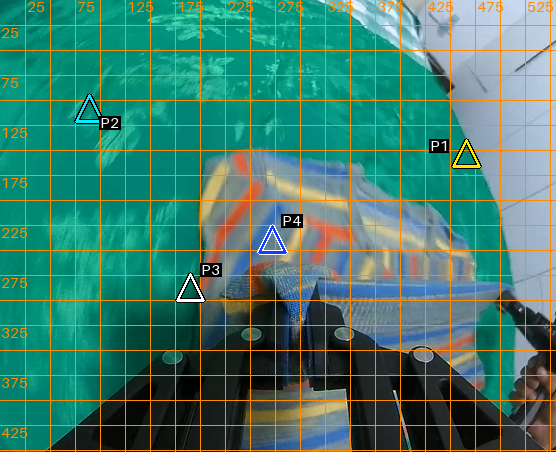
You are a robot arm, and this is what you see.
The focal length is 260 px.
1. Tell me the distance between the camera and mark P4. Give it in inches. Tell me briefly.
Around 7.1in.
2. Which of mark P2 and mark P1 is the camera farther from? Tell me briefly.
Looks like mark P1.
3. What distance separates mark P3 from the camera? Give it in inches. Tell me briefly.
Roughly 5.8in from the viewpoint.
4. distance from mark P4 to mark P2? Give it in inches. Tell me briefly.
roughly 7.2in
